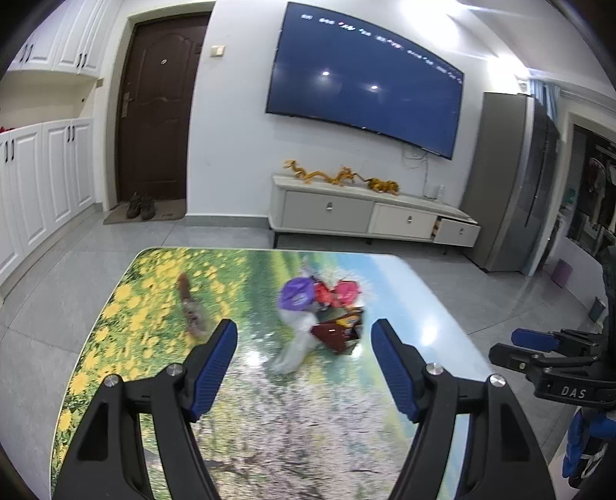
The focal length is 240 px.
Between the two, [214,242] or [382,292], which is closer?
[382,292]

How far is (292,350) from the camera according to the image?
24.7 cm

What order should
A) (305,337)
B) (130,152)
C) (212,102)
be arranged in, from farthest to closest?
(130,152) → (212,102) → (305,337)

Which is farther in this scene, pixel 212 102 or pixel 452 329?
pixel 212 102

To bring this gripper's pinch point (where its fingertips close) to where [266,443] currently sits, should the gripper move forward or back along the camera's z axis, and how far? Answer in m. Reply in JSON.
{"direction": "forward", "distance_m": 0.036}

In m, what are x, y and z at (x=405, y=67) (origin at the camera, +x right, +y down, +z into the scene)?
(0.726, -1.386, 1.167)

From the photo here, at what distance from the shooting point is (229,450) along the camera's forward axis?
15.2cm

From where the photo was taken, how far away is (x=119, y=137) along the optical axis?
153.1cm

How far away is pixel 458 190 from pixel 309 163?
151.6 cm

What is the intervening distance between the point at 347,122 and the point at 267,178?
65.8 centimetres

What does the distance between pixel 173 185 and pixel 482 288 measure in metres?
2.84

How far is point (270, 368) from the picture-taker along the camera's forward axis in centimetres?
24.4

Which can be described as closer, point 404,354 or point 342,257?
point 404,354

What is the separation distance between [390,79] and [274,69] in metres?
0.80

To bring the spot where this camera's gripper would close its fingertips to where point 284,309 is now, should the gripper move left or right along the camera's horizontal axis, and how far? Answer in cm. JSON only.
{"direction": "left", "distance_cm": 2.2}

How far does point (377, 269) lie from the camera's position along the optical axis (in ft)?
1.56

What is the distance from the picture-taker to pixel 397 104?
4.321ft

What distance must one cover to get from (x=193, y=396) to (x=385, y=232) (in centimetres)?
166.8

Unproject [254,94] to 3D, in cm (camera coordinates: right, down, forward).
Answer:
(-31.9, -104.2, 121.0)

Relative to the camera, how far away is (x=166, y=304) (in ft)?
0.97

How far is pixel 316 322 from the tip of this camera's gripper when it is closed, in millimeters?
153

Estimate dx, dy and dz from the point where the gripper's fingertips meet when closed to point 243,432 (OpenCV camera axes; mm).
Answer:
(-57, 127, 42)

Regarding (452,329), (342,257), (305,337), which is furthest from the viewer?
(342,257)

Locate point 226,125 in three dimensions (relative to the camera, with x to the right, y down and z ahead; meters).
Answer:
(-0.500, -0.859, 1.286)

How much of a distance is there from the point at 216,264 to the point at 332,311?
21.8cm

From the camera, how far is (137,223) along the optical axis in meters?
1.52

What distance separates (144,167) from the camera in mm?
1759
